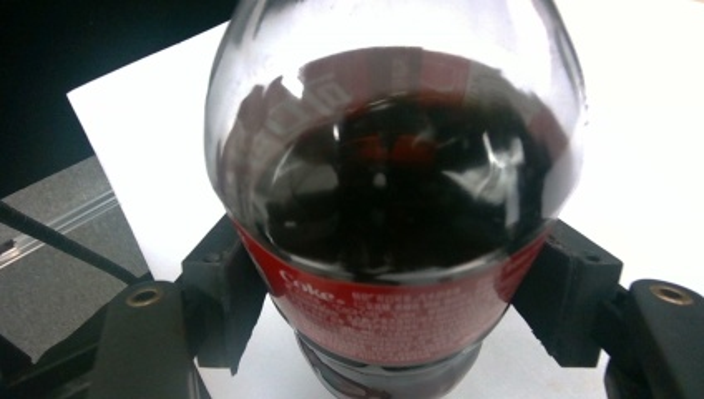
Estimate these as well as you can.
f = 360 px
the point at [151, 206] camera depth:
26.6 centimeters.
the point at [586, 321] camera depth:
7.5 centimeters.
the point at [605, 25] camera depth:
33.4 centimeters.
the point at [553, 310] camera depth:
7.9 centimeters.
the point at [618, 316] camera depth:
6.9 centimeters.
the point at [538, 325] camera depth:
8.5 centimeters.
camera depth of the point at [339, 354]:
7.5 centimeters.
